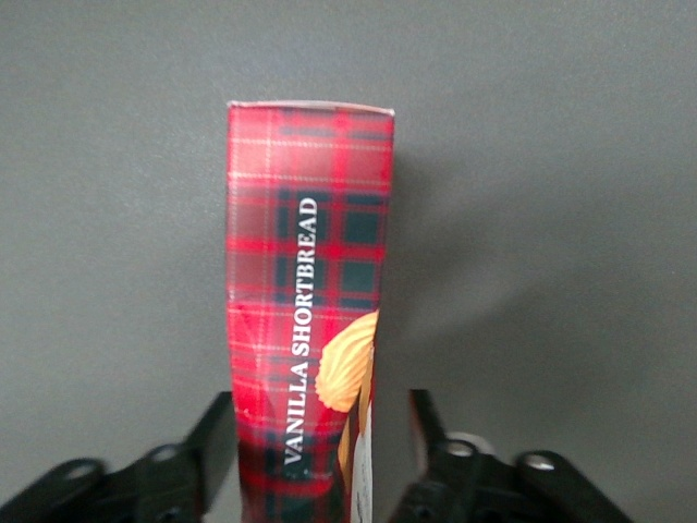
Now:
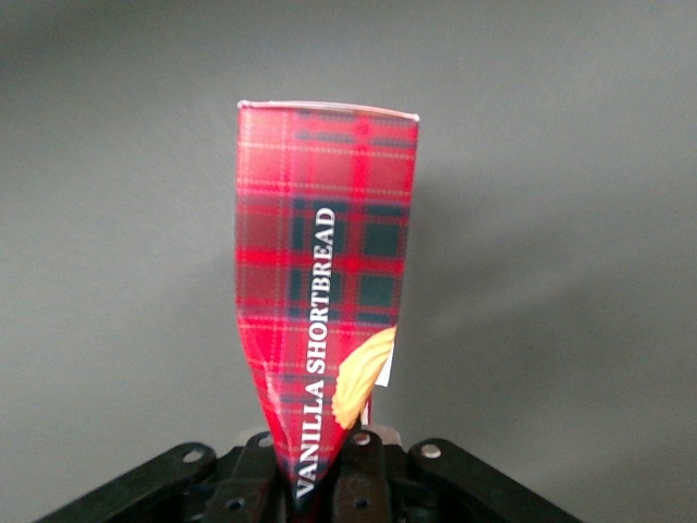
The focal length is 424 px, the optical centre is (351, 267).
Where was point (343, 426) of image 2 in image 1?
moved
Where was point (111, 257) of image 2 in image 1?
out of view
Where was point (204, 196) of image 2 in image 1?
[36, 128]
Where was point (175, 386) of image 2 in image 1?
[29, 419]
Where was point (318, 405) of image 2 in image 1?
moved
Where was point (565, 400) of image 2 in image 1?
[600, 399]
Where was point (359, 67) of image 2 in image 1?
out of view
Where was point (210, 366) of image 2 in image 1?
[78, 386]
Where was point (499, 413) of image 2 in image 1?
[505, 424]
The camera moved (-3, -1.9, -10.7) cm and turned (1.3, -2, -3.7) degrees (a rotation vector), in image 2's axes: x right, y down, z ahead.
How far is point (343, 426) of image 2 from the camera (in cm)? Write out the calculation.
Same point in image 1: it moved, so can't triangulate
Depth by eye ~ 10.9 cm
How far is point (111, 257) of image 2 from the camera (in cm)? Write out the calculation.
Same point in image 1: out of view, so can't triangulate
Depth by eye ~ 33.1 cm
